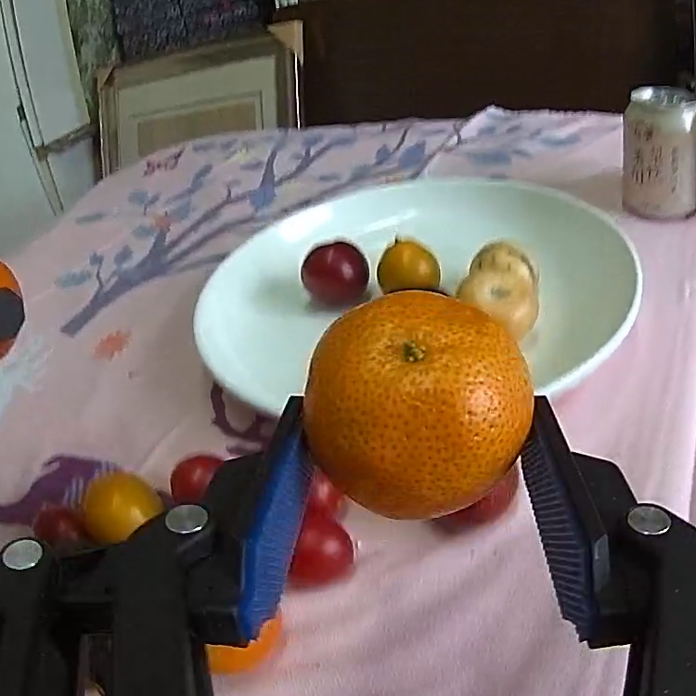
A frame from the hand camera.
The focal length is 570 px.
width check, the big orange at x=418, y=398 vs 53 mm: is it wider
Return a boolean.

False

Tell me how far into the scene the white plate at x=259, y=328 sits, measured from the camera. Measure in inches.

About 13.2 in.

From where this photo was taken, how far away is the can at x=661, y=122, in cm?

About 37.6 cm.

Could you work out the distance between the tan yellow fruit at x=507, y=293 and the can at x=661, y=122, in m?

About 0.196 m.

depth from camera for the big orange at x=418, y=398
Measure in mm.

About 93 mm.

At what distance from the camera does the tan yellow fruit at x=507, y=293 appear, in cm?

About 28.7 cm.

